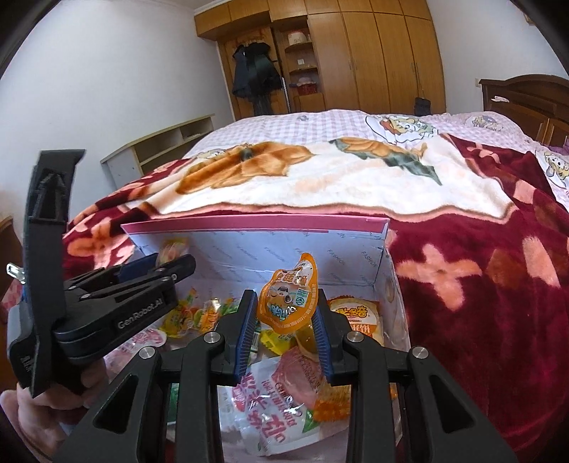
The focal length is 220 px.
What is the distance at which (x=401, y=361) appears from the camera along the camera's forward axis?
0.210 feet

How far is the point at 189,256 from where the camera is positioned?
0.184 m

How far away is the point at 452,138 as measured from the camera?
44.8 cm

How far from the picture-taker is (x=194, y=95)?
2077 millimetres

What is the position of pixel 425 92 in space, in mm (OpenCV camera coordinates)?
(1723, -1796, 1820)

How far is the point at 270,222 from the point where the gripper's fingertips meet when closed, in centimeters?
6.1

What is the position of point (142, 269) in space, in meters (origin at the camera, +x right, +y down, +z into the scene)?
(-0.136, 0.029, 0.177)

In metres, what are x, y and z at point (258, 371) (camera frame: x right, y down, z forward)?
(-0.018, 0.090, 0.130)

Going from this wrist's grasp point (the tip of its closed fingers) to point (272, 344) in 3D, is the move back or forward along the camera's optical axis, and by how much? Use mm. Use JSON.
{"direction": "forward", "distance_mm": 26}

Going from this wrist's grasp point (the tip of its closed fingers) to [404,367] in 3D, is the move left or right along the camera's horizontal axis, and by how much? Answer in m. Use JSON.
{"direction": "right", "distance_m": 0.042}

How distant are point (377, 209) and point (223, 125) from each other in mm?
3092

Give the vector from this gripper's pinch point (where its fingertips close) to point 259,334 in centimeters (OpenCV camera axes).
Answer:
(-2.2, 4.0, 3.4)

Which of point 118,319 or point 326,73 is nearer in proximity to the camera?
point 118,319

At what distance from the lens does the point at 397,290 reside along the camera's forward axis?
0.432 feet

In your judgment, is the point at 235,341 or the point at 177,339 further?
the point at 177,339

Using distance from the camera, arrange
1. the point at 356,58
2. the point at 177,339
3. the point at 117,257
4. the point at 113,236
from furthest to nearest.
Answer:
the point at 356,58
the point at 113,236
the point at 117,257
the point at 177,339

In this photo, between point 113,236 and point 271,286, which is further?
point 113,236

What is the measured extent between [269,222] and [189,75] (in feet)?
9.392

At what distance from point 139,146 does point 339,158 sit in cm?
135.8

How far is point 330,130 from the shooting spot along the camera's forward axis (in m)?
0.700

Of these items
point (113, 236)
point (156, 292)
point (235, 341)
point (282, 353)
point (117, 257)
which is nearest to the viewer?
point (235, 341)

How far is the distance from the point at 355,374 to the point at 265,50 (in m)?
3.438

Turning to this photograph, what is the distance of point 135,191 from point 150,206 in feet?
0.243

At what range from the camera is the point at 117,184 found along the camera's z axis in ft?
4.062

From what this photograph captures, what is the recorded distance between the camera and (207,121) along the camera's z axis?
187.8 centimetres

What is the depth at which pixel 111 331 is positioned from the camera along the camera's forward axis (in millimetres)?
75

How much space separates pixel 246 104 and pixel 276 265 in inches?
137.45
